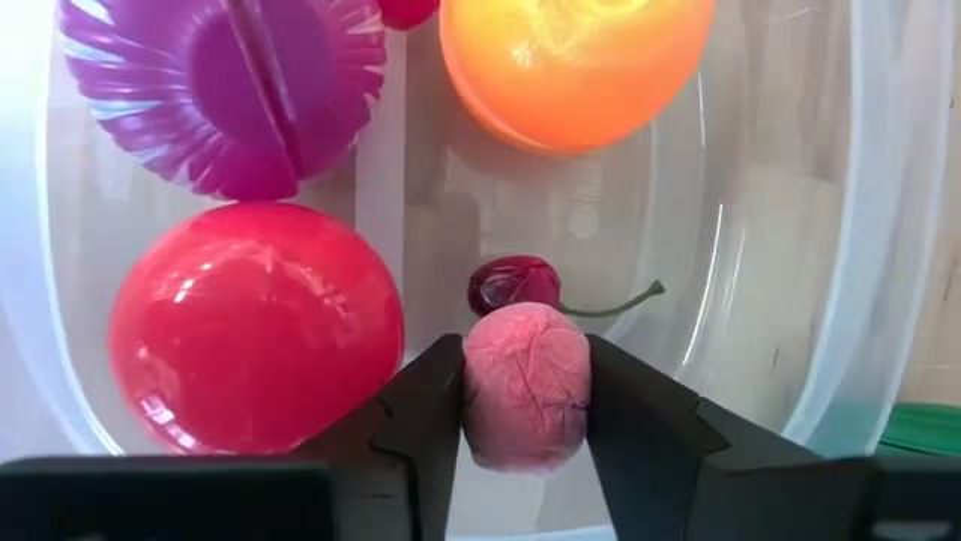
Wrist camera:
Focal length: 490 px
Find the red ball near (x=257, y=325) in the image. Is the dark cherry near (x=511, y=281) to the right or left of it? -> right
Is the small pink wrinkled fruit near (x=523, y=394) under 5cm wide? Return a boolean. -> true
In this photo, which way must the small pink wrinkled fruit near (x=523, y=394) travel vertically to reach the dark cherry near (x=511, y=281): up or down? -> up
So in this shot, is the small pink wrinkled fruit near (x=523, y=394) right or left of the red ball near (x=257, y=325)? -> right
